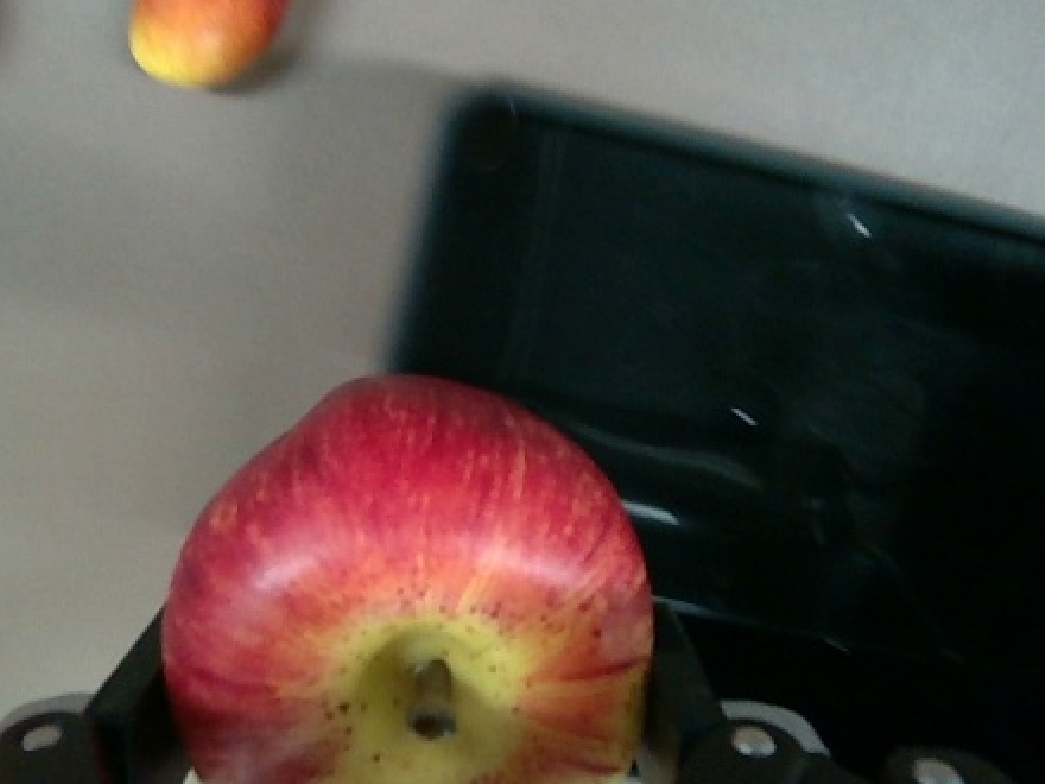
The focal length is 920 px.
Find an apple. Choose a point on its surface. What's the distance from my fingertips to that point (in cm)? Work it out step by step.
Where the fingertips would meet: pixel (420, 667), depth ≈ 16.4 cm
Apple: pixel (409, 616), depth ≈ 12.0 cm
Ahead = object depth - fingertip depth = 12.0 - 16.4 = -4.4 cm
Right of the fingertips ≈ 0.1 cm
Down from the fingertips ≈ -2.3 cm
Straight-line distance = sqrt(ahead^2 + right^2 + down^2) = sqrt((-4.4)^2 + 0.1^2 + (-2.3)^2) = 5.0 cm
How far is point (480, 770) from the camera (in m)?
0.12
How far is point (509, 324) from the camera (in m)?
0.45
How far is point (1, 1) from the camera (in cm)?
41.3
